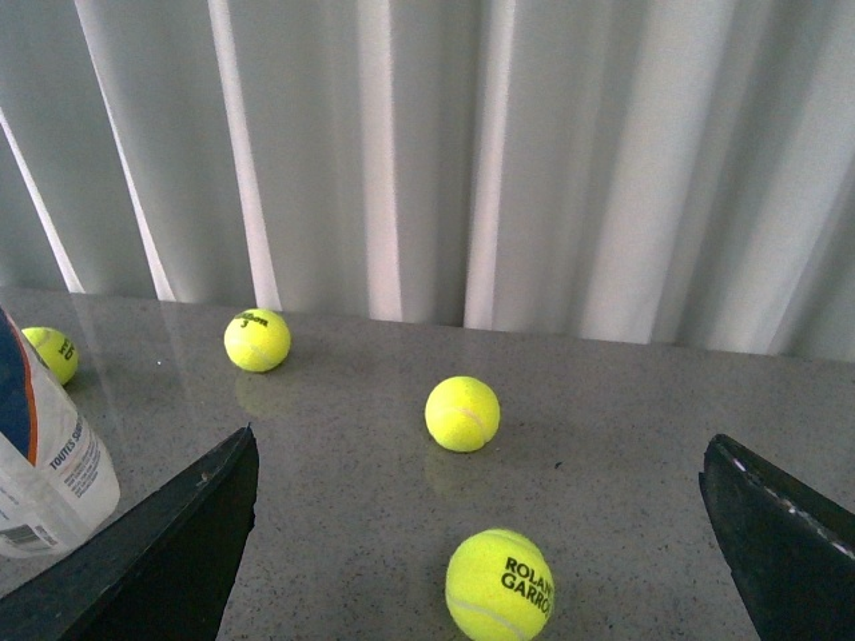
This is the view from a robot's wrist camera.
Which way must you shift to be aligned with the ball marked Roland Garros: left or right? right
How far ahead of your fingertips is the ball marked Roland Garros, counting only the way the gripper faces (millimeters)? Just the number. 109
